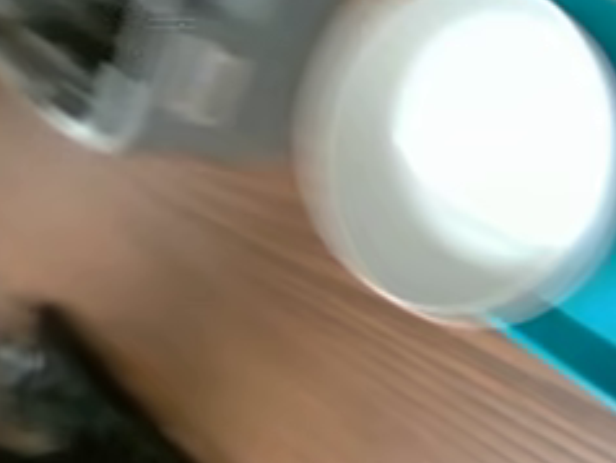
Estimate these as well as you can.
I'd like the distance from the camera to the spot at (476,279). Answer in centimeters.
32.6
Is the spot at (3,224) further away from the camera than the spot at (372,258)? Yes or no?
yes
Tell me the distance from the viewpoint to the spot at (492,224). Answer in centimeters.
33.9
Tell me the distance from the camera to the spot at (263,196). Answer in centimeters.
42.4
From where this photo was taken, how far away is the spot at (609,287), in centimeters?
31.6
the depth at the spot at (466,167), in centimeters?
34.4
